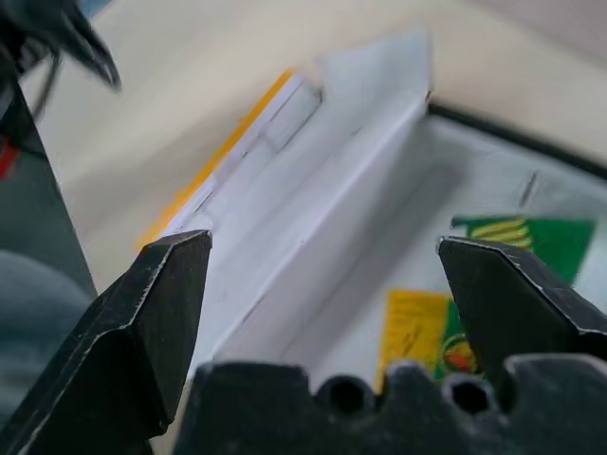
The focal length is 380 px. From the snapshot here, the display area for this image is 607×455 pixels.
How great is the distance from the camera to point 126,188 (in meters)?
0.327

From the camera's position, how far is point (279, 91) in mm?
272

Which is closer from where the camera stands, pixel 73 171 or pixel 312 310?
pixel 312 310

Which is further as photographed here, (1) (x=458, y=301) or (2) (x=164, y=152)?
(2) (x=164, y=152)

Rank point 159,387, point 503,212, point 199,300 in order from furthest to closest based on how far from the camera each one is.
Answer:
1. point 503,212
2. point 199,300
3. point 159,387

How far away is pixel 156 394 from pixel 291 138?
207 millimetres

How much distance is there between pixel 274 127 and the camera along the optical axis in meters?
0.259

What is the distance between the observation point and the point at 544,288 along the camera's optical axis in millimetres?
65

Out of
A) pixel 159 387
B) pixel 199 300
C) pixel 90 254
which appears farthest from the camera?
pixel 90 254

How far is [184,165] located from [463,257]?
265 millimetres

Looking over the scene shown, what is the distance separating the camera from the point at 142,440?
0.207ft

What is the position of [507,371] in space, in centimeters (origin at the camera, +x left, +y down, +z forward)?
(-3.0, 2.1, 5.3)

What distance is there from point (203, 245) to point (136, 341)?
3.9 centimetres

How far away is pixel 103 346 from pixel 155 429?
0.022 m

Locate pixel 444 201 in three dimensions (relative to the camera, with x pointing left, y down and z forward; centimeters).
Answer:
(-7.8, -1.4, 20.0)

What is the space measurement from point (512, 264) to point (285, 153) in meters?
0.191

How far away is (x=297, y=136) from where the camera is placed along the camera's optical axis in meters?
0.250

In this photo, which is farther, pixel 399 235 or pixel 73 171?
pixel 73 171

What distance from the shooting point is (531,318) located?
0.218ft

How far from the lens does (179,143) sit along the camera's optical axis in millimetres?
325

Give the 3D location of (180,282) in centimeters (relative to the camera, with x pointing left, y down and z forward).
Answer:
(2.4, 1.1, 7.6)

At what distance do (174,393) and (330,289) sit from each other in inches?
5.69

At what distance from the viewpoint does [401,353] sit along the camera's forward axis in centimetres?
18.1
